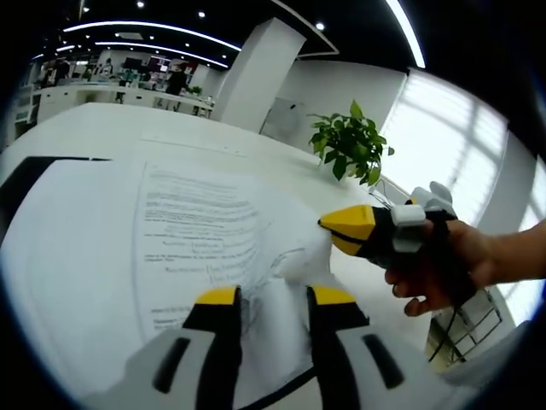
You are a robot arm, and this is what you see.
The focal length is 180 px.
**Can you tell if the surface at [339, 102] is closer to the camera than the surface at [235, 200]? Write 1 for yes and 0 for no.**
0

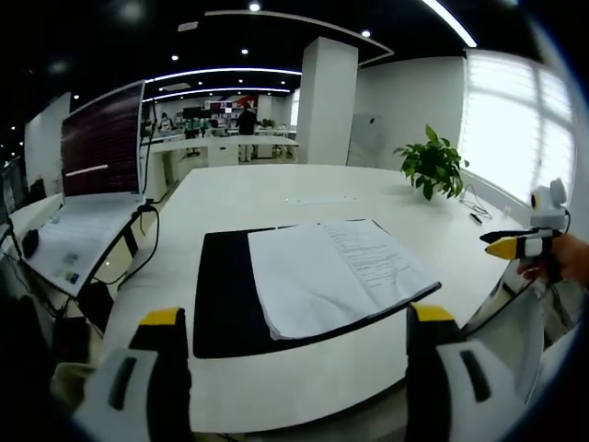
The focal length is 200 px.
**Can you tell if the surface at [296, 226] is closer to the camera than the surface at [357, 268]? Write 1 for yes and 0 for no.**
0

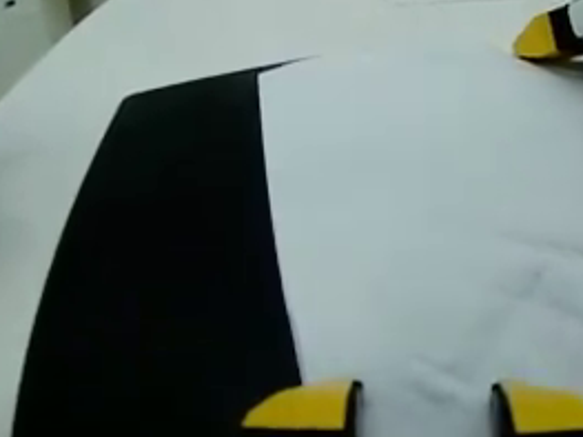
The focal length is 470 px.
**Can you tell if the surface at [535, 262] is closer to the camera than the surface at [386, 87]? Write 1 for yes and 0 for no.**
1

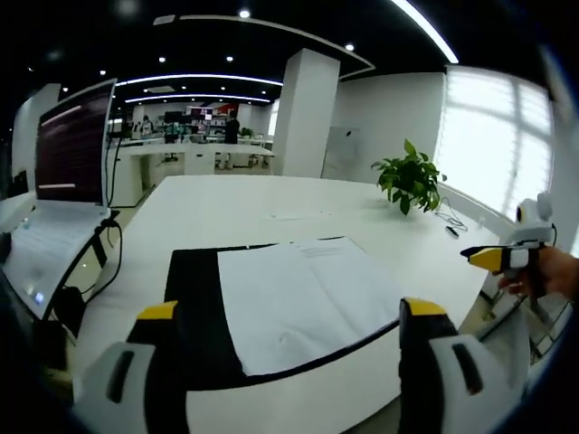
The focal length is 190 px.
**Can you tell if the surface at [444, 226] is closer to the camera than the surface at [181, 173]? Write 1 for yes and 0 for no.**
1

